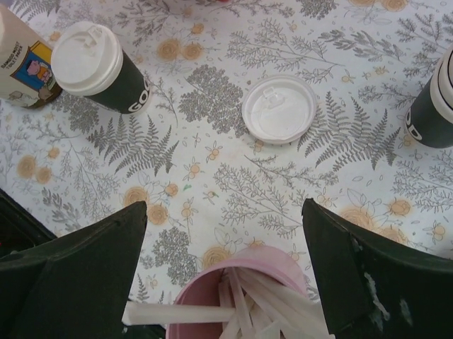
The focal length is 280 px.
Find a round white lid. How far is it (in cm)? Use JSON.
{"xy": [279, 106], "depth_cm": 36.1}
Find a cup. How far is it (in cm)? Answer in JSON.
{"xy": [93, 68], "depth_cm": 31.3}
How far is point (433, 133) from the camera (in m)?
0.274
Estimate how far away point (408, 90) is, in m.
0.338
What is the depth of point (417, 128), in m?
0.294
